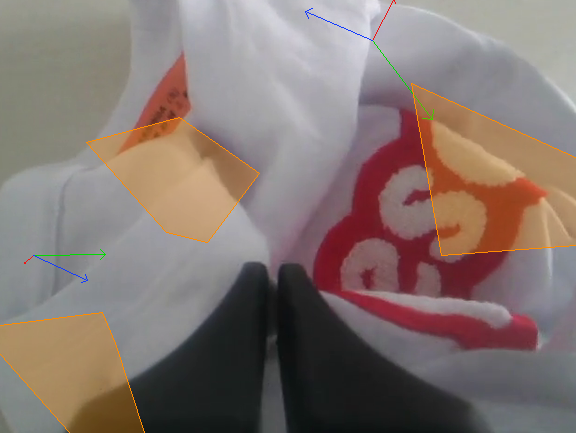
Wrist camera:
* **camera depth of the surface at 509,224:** 188 mm
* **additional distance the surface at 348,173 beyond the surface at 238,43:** 38 mm
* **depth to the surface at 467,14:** 274 mm
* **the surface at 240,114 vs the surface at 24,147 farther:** the surface at 24,147
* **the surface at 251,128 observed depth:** 152 mm
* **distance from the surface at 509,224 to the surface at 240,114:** 117 mm
